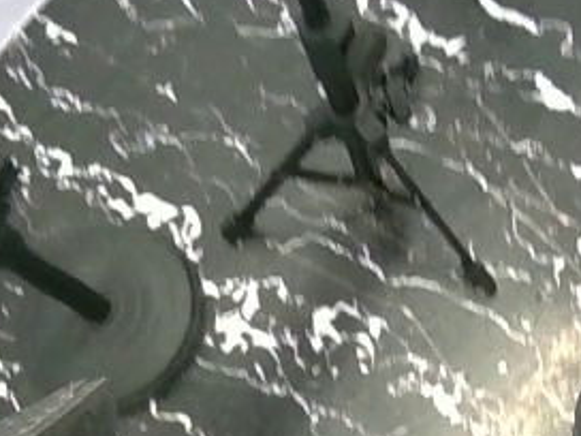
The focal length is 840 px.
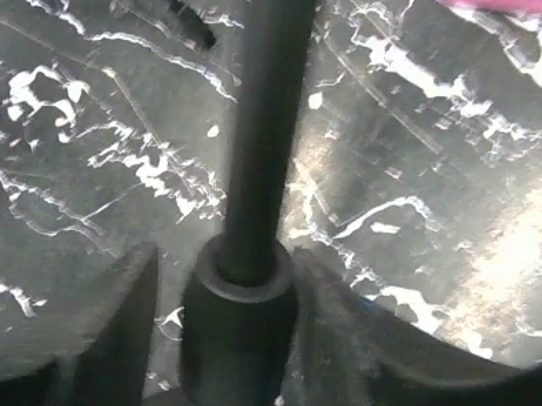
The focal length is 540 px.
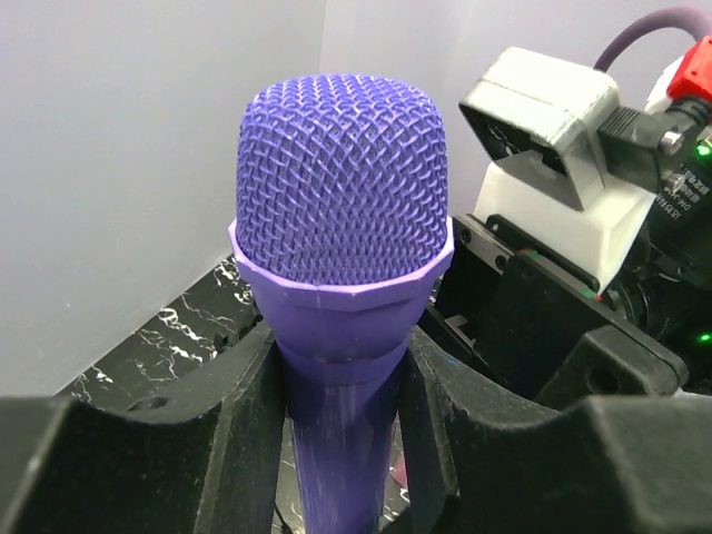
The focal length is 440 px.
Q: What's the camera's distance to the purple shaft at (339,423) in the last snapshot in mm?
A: about 116 mm
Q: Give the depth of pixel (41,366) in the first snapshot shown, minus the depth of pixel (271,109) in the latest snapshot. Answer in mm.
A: 426 mm
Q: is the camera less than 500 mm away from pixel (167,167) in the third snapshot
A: no
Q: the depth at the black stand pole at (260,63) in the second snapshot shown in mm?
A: about 89 mm
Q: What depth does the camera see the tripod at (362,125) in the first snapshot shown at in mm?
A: about 411 mm
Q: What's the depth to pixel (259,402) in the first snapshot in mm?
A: about 463 mm
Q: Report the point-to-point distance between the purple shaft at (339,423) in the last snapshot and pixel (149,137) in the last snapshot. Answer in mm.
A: about 550 mm
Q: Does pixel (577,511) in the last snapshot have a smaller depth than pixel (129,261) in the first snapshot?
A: yes
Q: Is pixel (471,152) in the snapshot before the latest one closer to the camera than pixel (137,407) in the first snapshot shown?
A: yes
